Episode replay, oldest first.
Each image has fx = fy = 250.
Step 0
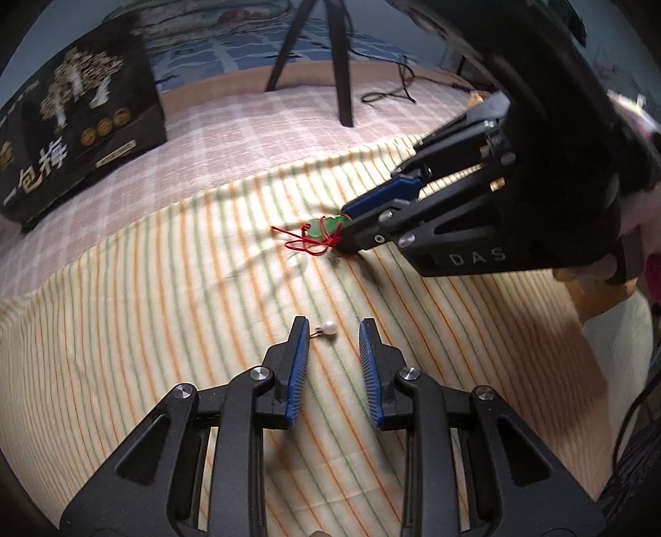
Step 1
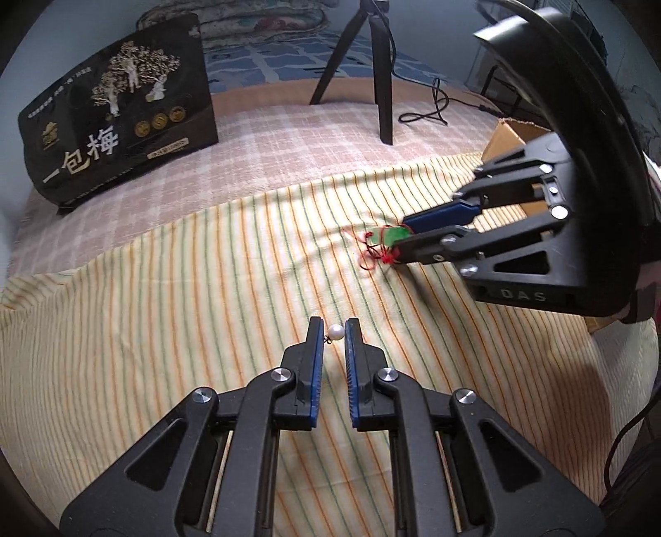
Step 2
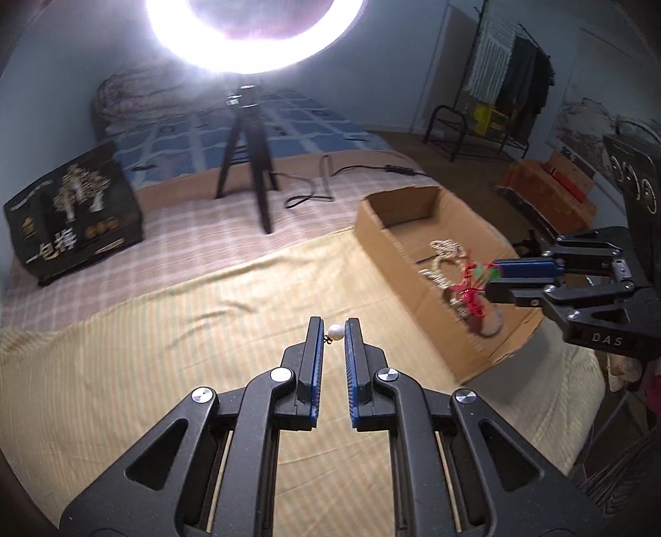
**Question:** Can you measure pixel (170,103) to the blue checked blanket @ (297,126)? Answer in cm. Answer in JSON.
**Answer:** {"value_cm": 53.3}

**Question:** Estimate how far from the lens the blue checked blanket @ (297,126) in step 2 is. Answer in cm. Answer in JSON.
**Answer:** {"value_cm": 72.1}

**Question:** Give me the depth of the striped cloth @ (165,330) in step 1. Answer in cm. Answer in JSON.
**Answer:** {"value_cm": 12.7}

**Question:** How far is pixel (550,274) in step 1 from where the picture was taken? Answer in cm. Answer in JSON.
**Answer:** {"value_cm": 7.0}

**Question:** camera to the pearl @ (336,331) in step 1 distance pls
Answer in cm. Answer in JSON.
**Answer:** {"value_cm": 12.8}

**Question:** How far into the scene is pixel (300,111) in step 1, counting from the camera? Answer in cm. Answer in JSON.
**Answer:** {"value_cm": 27.9}

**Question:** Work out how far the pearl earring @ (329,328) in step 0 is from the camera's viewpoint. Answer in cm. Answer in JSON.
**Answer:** {"value_cm": 12.6}

